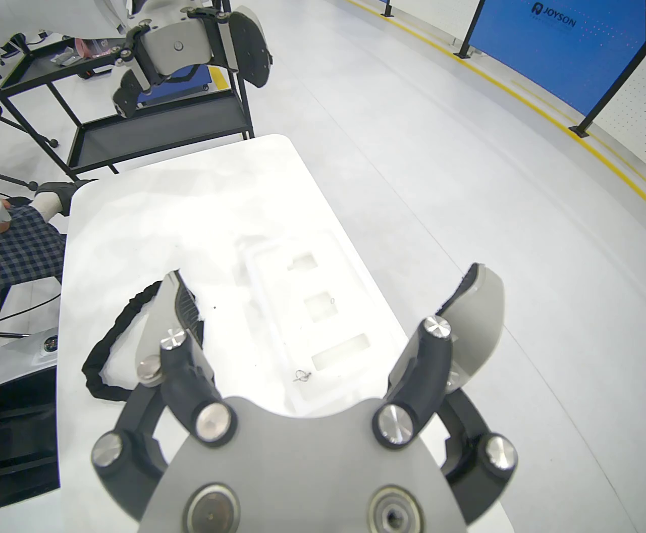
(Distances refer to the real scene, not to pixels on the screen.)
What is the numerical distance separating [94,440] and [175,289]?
0.459m

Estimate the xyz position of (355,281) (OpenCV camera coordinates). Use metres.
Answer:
(0.076, 0.054, 0.450)

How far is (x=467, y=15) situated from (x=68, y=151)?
3721mm

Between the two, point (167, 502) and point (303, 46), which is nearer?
point (167, 502)

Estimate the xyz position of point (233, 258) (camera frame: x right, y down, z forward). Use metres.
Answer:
(-0.168, 0.013, 0.504)

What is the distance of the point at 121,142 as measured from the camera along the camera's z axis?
0.971 metres

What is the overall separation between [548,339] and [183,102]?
2.011 m

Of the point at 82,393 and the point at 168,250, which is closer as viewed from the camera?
the point at 82,393

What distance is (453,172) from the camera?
1508 millimetres

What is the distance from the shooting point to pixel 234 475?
0.050 meters

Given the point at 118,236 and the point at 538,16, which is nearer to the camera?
the point at 118,236

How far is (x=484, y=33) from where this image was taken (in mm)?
2126

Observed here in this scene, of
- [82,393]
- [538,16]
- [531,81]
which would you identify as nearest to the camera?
[82,393]

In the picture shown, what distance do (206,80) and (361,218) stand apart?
1.667m

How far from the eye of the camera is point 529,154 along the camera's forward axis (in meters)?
1.602

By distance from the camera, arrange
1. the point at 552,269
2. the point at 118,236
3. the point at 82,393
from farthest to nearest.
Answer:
the point at 552,269
the point at 118,236
the point at 82,393

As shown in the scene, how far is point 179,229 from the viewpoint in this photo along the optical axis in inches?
21.14

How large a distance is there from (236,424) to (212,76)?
2.567 m

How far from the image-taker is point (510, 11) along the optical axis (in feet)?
6.083

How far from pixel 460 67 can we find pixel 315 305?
3033 millimetres

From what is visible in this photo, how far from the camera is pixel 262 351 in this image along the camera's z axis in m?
0.416

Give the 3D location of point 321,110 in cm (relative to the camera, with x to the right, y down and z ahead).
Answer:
(5.8, -108.8, 182.6)

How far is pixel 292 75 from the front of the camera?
2.088 m
